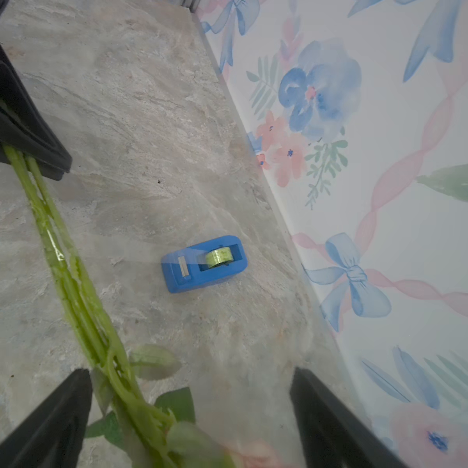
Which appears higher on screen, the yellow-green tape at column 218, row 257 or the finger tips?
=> the yellow-green tape at column 218, row 257
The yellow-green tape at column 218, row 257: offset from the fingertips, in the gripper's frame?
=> right 0.028 metres; down 0.100 metres; forward 0.247 metres
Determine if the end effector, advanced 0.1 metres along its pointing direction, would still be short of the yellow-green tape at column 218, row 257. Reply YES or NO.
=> YES
